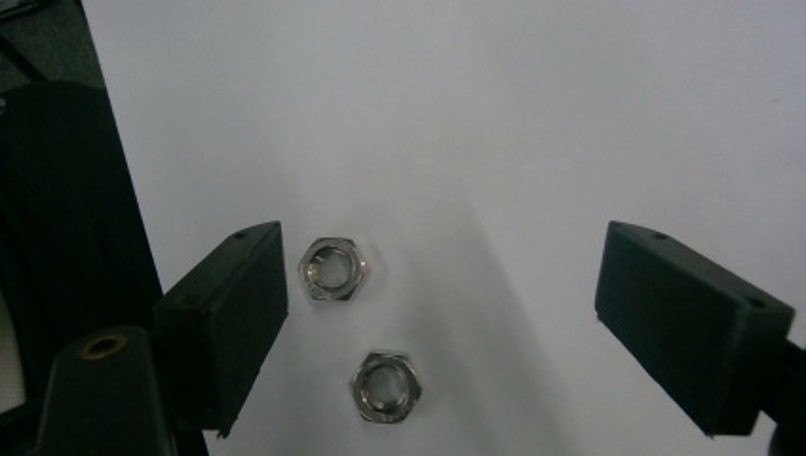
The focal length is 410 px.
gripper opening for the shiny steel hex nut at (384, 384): 0.022 metres
